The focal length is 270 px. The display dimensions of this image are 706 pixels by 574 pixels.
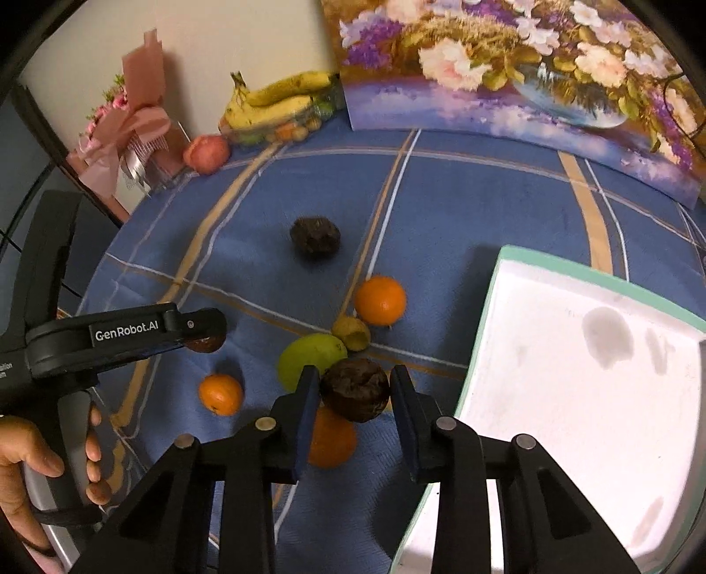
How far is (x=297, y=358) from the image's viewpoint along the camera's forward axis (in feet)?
0.532

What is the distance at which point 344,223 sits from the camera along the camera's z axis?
24.5 centimetres

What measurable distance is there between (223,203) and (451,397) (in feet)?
1.163

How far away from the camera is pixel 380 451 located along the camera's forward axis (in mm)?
154

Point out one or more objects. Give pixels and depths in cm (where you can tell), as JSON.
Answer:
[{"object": "green fruit", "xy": [311, 358], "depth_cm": 15.8}, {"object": "flower painting", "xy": [530, 66]}, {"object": "dark round wrinkled fruit", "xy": [355, 395], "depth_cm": 11.5}, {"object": "white tray", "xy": [574, 398], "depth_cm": 12.8}, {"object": "pink bouquet", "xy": [128, 128]}]

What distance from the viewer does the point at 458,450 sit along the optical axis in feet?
0.199

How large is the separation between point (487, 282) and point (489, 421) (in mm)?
101

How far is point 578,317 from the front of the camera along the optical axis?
0.491 ft

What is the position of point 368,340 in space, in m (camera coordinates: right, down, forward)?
(0.011, 0.025, 0.180)

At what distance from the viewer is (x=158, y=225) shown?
37.7 cm

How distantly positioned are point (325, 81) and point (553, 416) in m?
0.448

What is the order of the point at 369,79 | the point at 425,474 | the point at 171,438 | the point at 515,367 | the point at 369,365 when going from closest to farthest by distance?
the point at 425,474
the point at 369,365
the point at 515,367
the point at 171,438
the point at 369,79

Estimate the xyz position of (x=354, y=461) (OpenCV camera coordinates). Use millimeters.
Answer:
(2, 103, 154)

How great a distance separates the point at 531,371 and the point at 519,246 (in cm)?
10.1

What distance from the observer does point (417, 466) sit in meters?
0.062

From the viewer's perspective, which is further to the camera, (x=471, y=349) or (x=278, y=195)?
(x=278, y=195)

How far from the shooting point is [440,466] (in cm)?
6.1

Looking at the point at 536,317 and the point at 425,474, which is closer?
the point at 425,474
